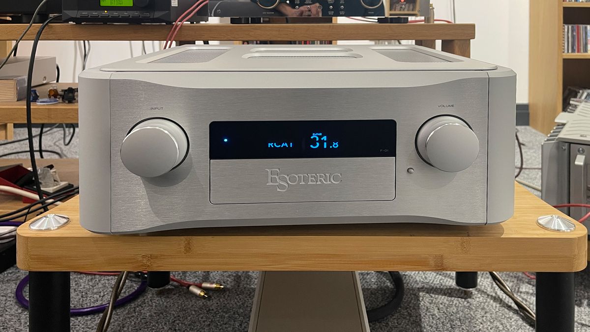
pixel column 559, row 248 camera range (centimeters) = 88.8
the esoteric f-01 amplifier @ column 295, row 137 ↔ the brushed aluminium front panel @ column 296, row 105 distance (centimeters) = 3.3
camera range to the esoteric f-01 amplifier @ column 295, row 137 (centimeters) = 86.7
